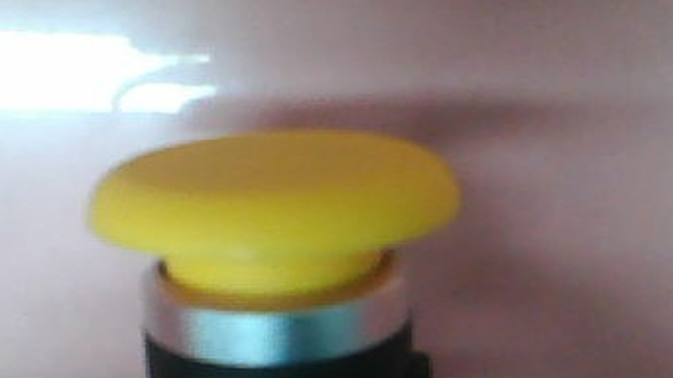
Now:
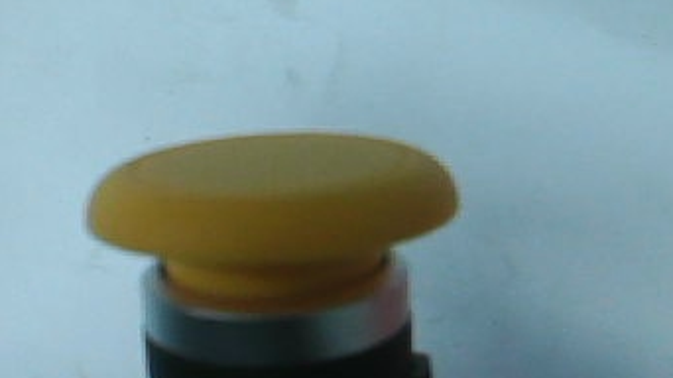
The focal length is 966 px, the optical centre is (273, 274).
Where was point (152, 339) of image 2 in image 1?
moved
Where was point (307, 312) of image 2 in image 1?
moved
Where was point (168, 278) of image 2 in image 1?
moved
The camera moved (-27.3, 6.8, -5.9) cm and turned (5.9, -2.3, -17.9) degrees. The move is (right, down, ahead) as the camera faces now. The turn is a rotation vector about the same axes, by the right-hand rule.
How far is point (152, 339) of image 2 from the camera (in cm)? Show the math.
Match in image 1: it moved, so can't triangulate
Depth ≈ 10.2 cm
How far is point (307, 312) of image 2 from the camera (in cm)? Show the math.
Match in image 1: it moved, so can't triangulate
Depth ≈ 9.6 cm
